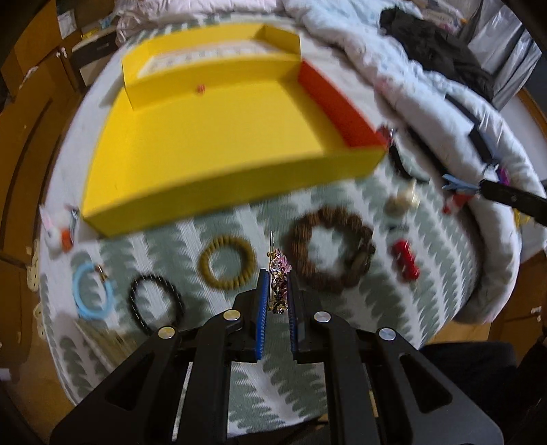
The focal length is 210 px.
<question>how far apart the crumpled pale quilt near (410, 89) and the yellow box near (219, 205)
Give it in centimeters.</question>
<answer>It's about 44.4 centimeters.</answer>
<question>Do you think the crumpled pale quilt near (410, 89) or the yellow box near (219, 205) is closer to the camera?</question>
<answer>The yellow box, by the look of it.</answer>
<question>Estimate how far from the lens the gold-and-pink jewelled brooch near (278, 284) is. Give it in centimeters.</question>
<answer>I'd estimate 11.9 centimeters.</answer>
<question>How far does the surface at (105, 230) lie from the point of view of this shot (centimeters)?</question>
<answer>The surface at (105, 230) sits about 16.4 centimeters away.</answer>
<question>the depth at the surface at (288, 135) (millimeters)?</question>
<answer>263 millimeters.</answer>
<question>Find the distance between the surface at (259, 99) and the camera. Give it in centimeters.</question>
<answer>29.7 centimeters or so.</answer>
